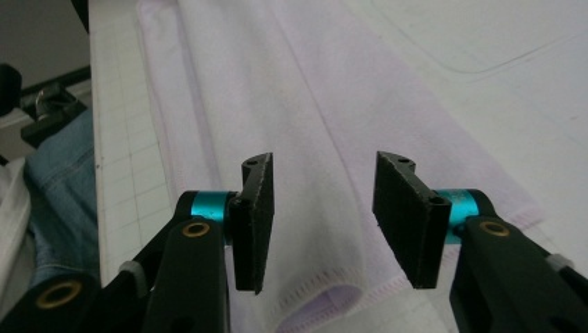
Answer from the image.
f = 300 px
* **camera range to the spot at pixel (x=154, y=56) (centimetres):** 28.8
* **depth reading for the spot at pixel (x=433, y=169) (centimetres):** 18.2
* **nearest pick (the spot at pixel (x=359, y=290), the spot at pixel (x=230, y=29)):** spot at pixel (x=359, y=290)
